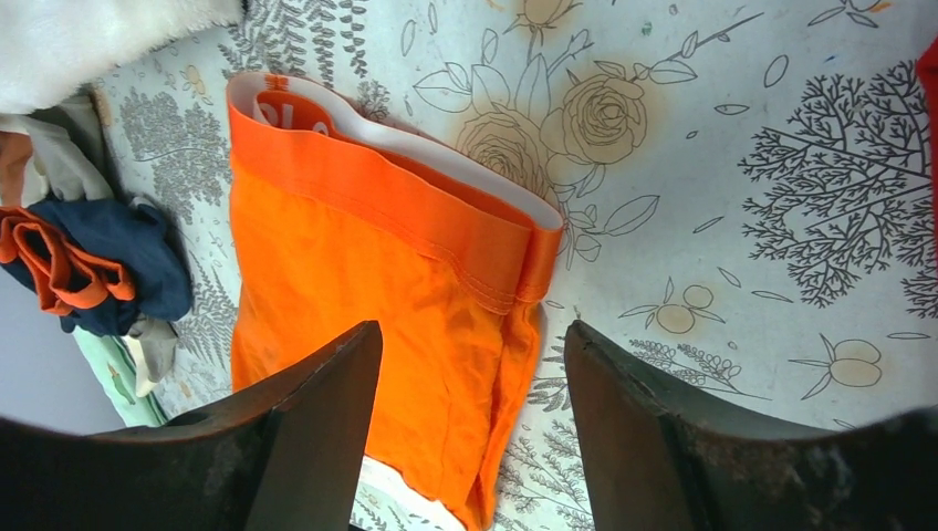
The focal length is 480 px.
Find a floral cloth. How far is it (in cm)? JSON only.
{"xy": [711, 126], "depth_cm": 12.7}
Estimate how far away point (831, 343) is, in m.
0.130
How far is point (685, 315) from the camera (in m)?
0.151
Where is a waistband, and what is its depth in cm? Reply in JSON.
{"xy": [336, 159], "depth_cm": 17.7}
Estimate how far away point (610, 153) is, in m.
0.145
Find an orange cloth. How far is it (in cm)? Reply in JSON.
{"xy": [76, 277], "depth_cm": 37.0}
